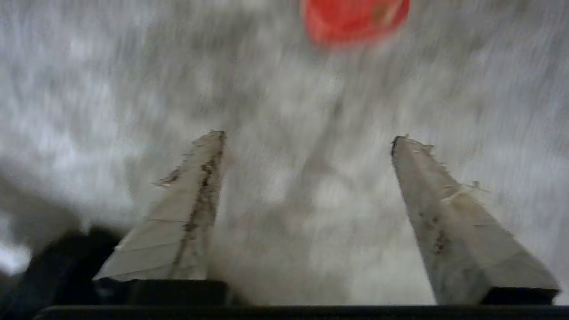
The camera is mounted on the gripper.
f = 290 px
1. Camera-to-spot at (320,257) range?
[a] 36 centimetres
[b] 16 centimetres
a
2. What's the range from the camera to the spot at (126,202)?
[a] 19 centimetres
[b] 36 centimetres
b
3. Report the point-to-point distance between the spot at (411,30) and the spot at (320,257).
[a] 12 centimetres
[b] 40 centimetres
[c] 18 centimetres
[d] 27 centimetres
d
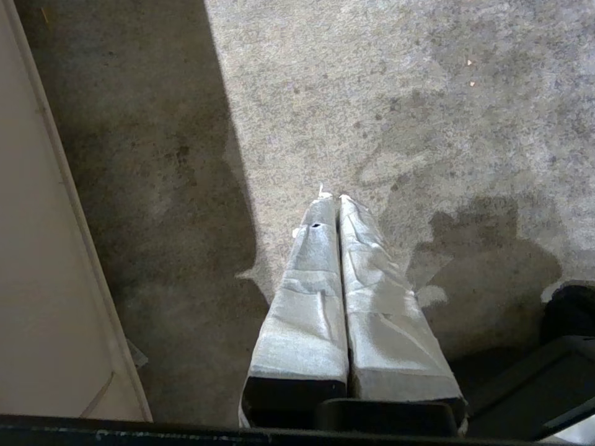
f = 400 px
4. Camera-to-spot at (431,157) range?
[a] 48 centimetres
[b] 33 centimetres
a
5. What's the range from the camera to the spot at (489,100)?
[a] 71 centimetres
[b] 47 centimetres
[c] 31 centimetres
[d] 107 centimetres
b
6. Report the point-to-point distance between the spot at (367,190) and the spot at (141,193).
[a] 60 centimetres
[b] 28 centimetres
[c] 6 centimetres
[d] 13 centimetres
b
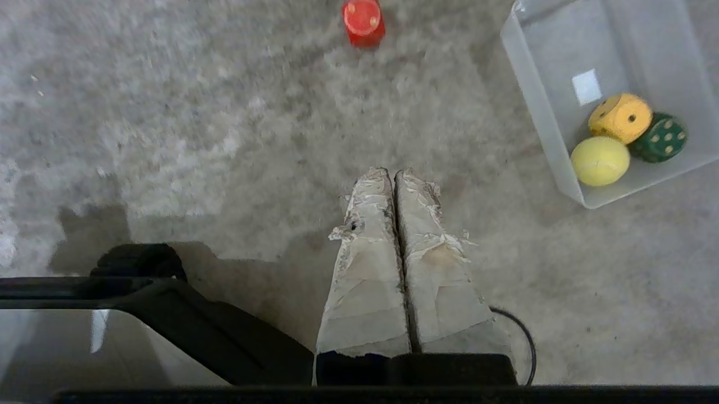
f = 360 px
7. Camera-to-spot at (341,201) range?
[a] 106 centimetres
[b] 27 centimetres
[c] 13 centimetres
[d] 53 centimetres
d
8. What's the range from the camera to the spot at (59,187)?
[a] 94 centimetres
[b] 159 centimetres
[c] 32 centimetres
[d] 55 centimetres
d
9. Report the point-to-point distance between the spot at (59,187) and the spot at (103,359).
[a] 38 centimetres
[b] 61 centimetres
a
